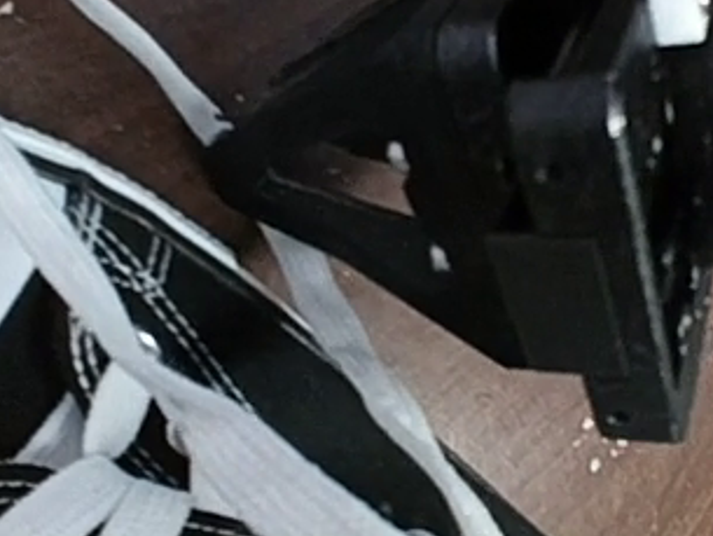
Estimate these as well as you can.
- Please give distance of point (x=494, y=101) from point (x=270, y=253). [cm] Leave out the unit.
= 9.4
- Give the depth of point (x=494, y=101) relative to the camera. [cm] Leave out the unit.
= 9.8
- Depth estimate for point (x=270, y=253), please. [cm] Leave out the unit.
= 18.3
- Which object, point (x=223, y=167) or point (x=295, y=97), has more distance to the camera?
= point (x=223, y=167)
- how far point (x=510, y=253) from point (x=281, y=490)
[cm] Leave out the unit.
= 4.1
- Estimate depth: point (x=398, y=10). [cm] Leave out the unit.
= 15.2
